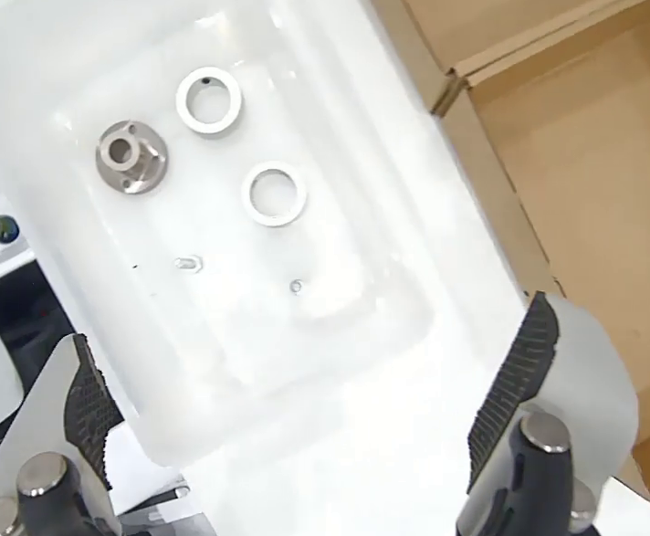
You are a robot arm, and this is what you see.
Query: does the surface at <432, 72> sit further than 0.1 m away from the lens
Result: yes
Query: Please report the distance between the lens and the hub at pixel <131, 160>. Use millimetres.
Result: 331 mm
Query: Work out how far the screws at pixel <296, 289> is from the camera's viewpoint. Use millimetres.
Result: 353 mm
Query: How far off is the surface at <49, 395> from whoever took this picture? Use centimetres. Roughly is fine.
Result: 9 cm
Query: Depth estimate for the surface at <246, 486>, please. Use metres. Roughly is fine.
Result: 0.35 m
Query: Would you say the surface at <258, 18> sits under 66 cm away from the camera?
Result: yes
